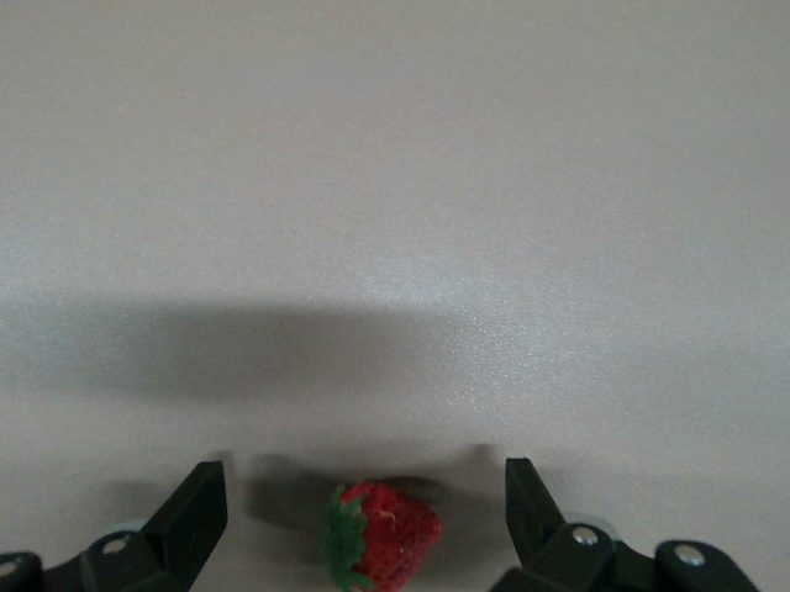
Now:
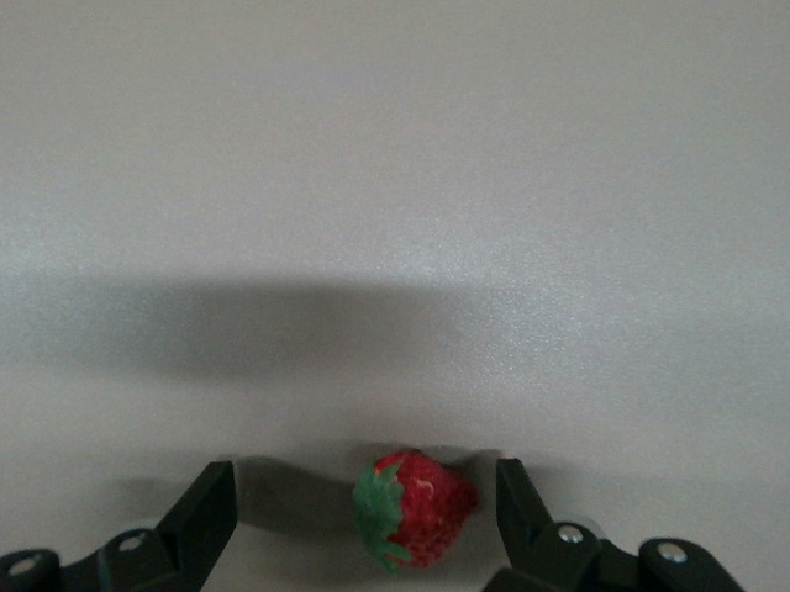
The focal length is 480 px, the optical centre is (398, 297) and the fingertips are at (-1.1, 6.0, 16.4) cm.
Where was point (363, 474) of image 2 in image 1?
[329, 504]
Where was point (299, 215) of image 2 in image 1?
[290, 233]
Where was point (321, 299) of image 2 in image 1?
[306, 322]
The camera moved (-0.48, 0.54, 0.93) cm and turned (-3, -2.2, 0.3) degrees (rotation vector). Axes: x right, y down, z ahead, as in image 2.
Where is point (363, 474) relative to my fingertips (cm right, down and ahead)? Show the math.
Match in image 1: (329, 504)
Lens distortion: small
Without the rotation = (329, 504) rotated by (3, 2.2, -0.3) degrees = (350, 474)
Disparity in x = 350 - 363 = -13 px
Pixels from centre = 350 - 398 = -48 px
Depth = (focal length * move right - pixels from centre * move ahead) / disparity = (480 * (-0.48) - (-48) * 0.93) / (-13) = (-230.4 - (-44.64)) / (-13) = -185.76 / (-13) = 14.3 cm
Right of the camera = (x - centre x) * depth / focal length = (363 - 398) * 14.3 / 480 = -1.0 cm
Down from the camera = (y - centre y) * depth / focal length = (474 - 297) * 14.3 / 480 = 5.3 cm
Offset = (right, down, depth) - fingertips = (-1.0, 5.3, 14.3) - (-1.1, 6.0, 16.4) = (0.1, -0.7, -2.1) cm
Between the fingers? yes
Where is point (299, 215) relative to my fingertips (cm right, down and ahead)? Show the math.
Match in image 1: (290, 233)
Lens distortion: small
Without the rotation = (290, 233) rotated by (3, 2.2, -0.3) degrees = (308, 208)
Disparity in x = 308 - 299 = 9 px, too small to triangulate
Depth by eye: about 15.5 cm
Right of the camera = (x - centre x) * depth / focal length = (299 - 398) * 15.5 / 480 = -3.2 cm
Down from the camera = (y - centre y) * depth / focal length = (215 - 297) * 15.5 / 480 = -2.6 cm
Offset = (right, down, depth) - fingertips = (-3.2, -2.6, 15.5) - (-1.1, 6.0, 16.4) = (-2.1, -8.6, -0.9) cm
Between the fingers? no
